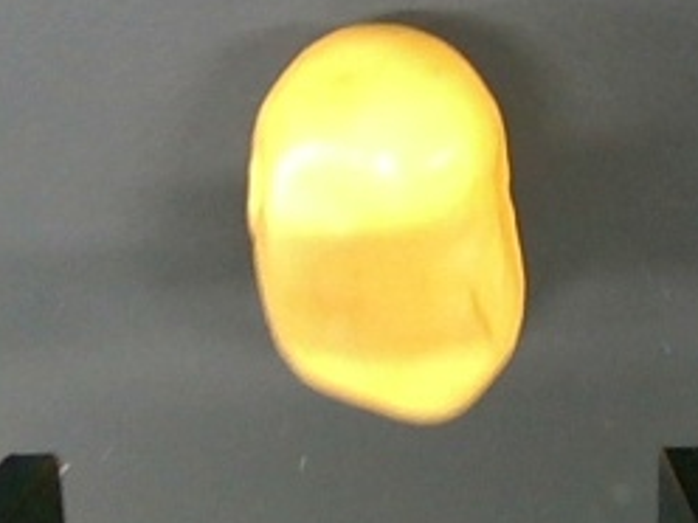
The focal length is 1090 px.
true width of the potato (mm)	53
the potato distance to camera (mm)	204
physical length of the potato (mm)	82
